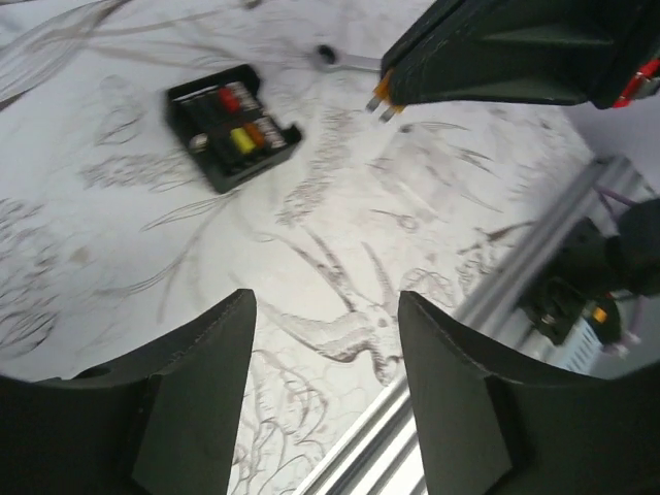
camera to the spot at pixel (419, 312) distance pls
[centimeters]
11.6 cm
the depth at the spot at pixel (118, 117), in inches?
12.7 in
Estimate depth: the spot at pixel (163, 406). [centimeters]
6.9 cm
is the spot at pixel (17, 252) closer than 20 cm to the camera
no
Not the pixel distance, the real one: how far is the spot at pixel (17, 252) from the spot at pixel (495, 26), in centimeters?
30.4 cm
